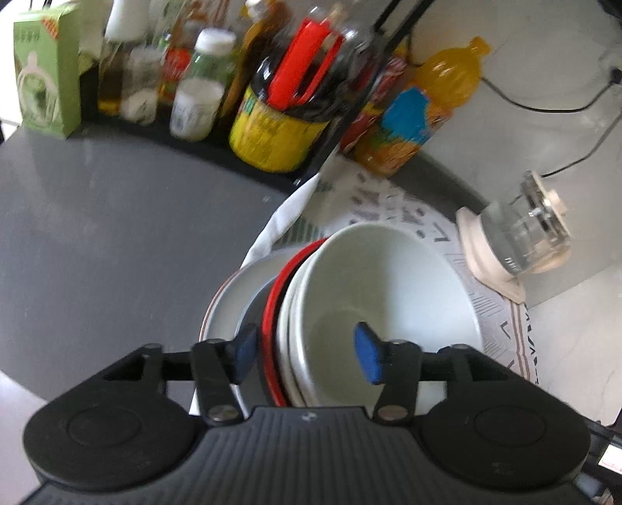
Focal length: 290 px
How far into the scene is point (427, 235), counting from the camera?
approx. 444 mm
How far into the scene is point (403, 253), counting from the camera?
approx. 196 mm
How far into the scene is point (152, 60), counting from the camera?
approx. 227 mm
